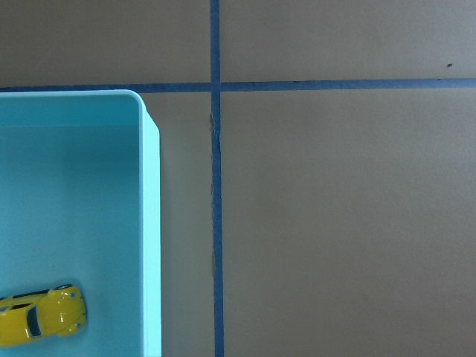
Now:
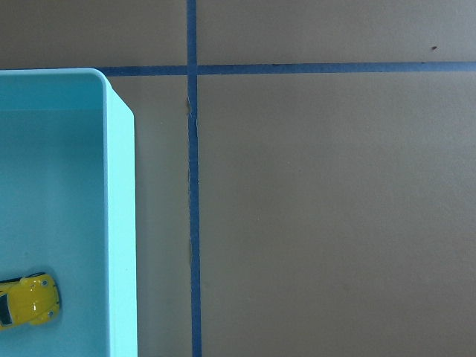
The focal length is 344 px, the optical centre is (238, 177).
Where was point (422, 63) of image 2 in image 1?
[438, 80]
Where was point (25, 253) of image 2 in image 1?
[52, 265]
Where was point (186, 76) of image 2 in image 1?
[209, 93]
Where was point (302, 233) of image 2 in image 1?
[322, 245]
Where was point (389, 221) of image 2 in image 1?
[407, 233]
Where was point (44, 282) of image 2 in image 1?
[72, 295]
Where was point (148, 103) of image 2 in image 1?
[172, 118]
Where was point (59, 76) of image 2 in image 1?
[95, 97]
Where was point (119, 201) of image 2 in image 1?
[150, 216]
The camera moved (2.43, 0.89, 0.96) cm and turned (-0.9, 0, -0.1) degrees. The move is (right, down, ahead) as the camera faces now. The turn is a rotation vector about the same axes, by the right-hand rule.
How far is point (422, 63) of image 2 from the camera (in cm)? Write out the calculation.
In image 1: (438, 80)
Lens distortion: small
Corrected for the turn = (438, 80) rotated by (0.9, 0, 0.1) degrees = (439, 74)
Disparity in x = 439 − 422 = 17 px
Pixels from centre = 439 − 238 = 201 px
Depth = (focal length × move right − pixels from centre × move ahead) / disparity = (344 × 2.43 − 201 × 0.96) / 17 = (835.92 − 192.96) / 17 = 642.96 / 17 = 37.8 cm
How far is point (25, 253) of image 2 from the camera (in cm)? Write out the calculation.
In image 1: (52, 265)
Lens distortion: small
Corrected for the turn = (52, 265) rotated by (0.9, 0, 0.1) degrees = (53, 259)
Disparity in x = 53 − 25 = 28 px
Pixels from centre = 53 − 238 = -185 px
Depth = (focal length × move right − pixels from centre × move ahead) / disparity = (344 × 2.43 − (-185) × 0.96) / 28 = (835.92 − (-177.6)) / 28 = 1013.52 / 28 = 36.2 cm
